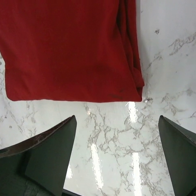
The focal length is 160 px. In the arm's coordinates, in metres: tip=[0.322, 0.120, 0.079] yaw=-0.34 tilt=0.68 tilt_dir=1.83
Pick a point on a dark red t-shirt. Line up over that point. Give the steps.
Dark red t-shirt: pixel (67, 49)
Spot straight below the gripper: (135, 102)
Gap right in the image ≈ -0.081 m
Gap up in the image ≈ 0.064 m
Image right, in the arm's axes = (cos(yaw), sin(yaw)) = (cos(-0.34), sin(-0.34)) = (0.943, -0.333)
Image up, in the arm's axes = (-sin(yaw), cos(yaw)) = (0.333, 0.943)
Move = gap right · image right + gap up · image up = -0.081 · (0.943, -0.333) + 0.064 · (0.333, 0.943) = (-0.055, 0.087) m
Goal = tip + move = (0.322, 0.120) + (-0.055, 0.087) = (0.267, 0.207) m
Length of the move = √((-0.055)² + 0.087²) = 0.103 m
Already lined up (within 0.02 m)? 0.103 ≥ 0.02, so no
